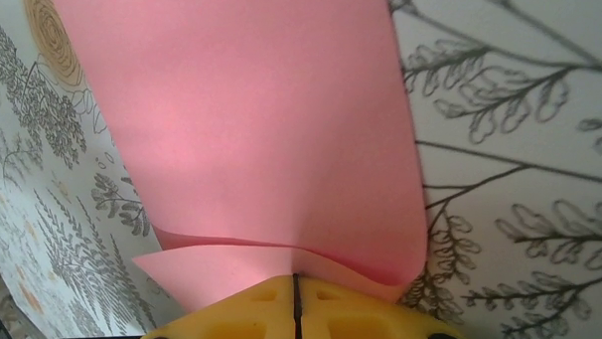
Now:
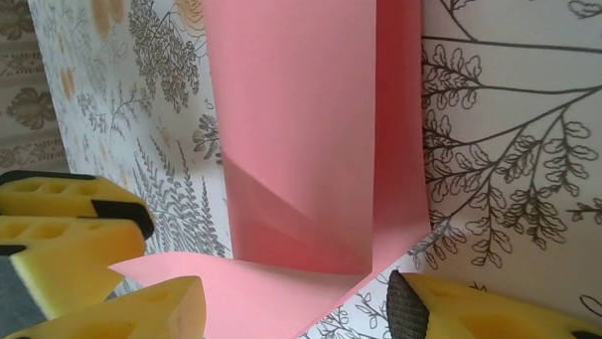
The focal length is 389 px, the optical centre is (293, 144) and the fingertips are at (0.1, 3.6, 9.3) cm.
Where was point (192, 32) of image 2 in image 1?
[65, 86]
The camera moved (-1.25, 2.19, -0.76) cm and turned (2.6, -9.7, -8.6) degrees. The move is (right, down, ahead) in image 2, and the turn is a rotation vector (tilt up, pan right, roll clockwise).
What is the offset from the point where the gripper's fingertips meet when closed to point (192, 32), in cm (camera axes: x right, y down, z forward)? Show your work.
Same point in image 1: (65, 86)
Lens distortion: small
Without the rotation = (65, 86) rotated by (-2.6, 9.7, 8.6) degrees = (156, 82)
Disparity in y = 82 - 32 = 50 px
Pixels from centre = 82 - 144 = -62 px
Depth = (focal length × move down - pixels from centre × move ahead) / disparity = (389 × 2.19 - (-62) × (-0.76)) / 50 = (851.91 - 47.12) / 50 = 804.79 / 50 = 16.1 cm
Right of the camera = (x - centre x) × depth / focal length = (192 - 293) × 16.1 / 389 = -4.2 cm
Down from the camera = (y - centre y) × depth / focal length = (32 - 144) × 16.1 / 389 = -4.6 cm
Offset = (right, down, depth) - fingertips = (-4.2, -4.6, 16.1) - (0.1, 3.6, 9.3) = (-4.3, -8.2, 6.8) cm
If I closed now, would that point be between the fingertips? no
